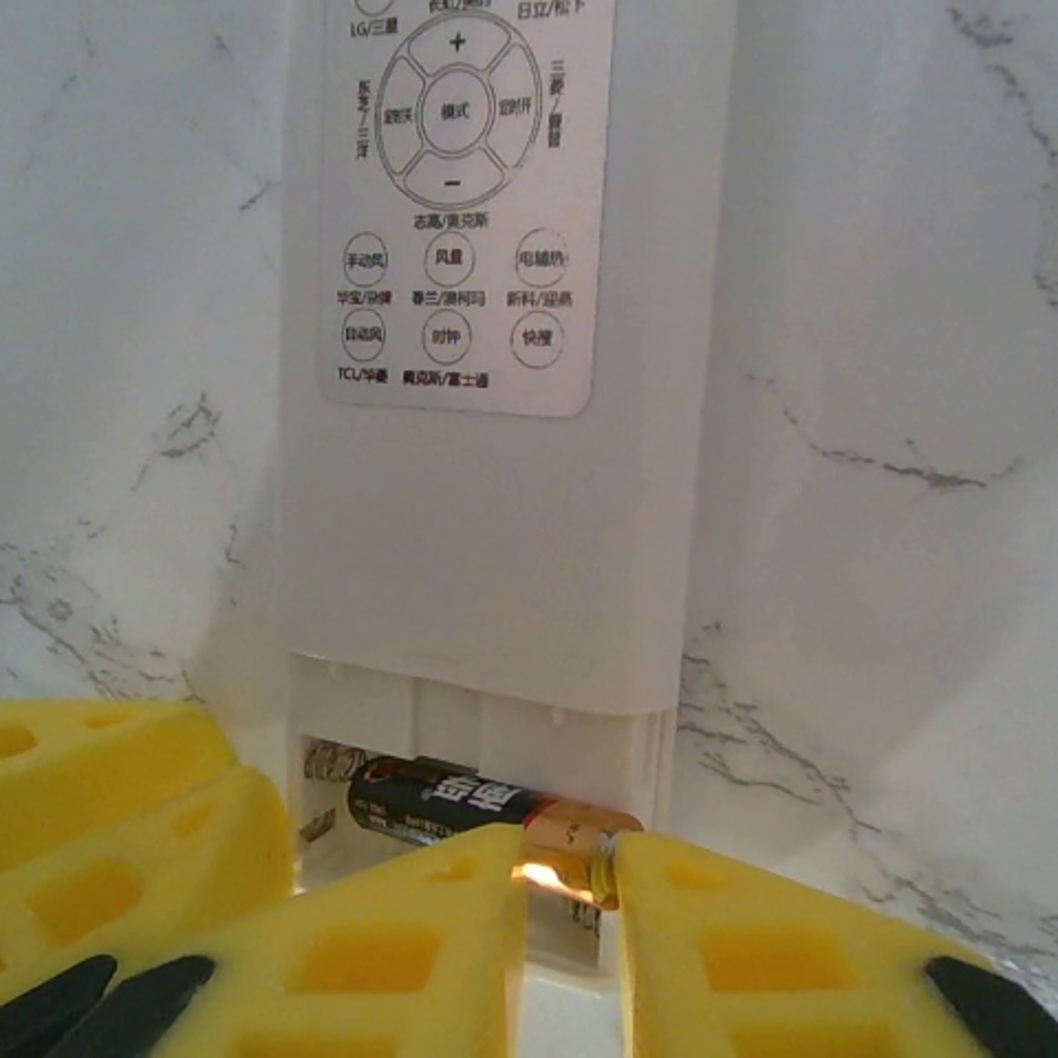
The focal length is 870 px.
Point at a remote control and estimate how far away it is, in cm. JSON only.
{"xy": [501, 530], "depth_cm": 9.8}
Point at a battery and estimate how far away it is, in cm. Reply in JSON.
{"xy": [424, 799], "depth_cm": 10.8}
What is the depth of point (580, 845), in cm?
9.7
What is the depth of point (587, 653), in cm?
9.6
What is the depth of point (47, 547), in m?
0.15
